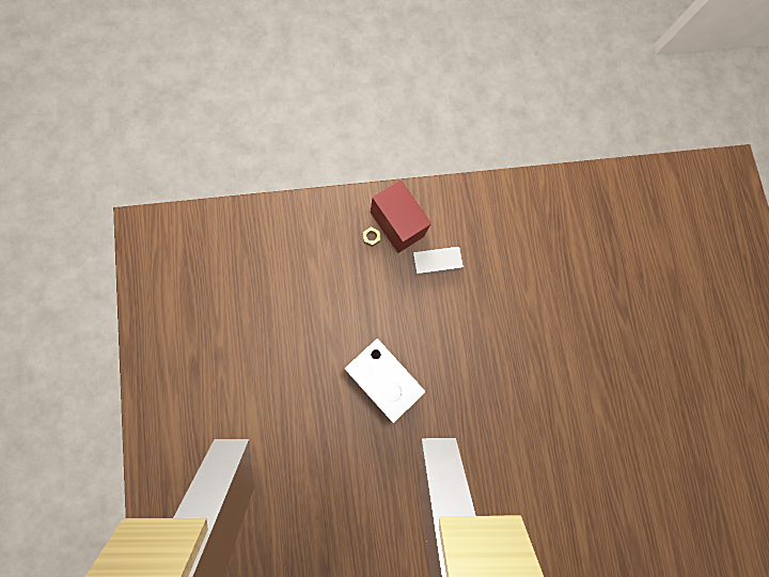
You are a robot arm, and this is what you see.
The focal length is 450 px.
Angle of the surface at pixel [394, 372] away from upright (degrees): 90
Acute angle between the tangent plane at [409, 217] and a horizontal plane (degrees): 0
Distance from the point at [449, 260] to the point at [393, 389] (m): 0.167
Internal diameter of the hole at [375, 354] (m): 0.011
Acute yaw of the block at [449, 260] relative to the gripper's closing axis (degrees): 9
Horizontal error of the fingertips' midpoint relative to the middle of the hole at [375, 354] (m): 0.058
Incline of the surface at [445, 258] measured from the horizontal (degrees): 0
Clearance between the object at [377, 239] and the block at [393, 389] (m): 0.114
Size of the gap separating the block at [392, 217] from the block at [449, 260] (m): 0.012
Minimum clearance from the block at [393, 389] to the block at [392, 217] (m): 0.111
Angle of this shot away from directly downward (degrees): 11
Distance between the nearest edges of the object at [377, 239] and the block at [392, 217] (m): 0.006
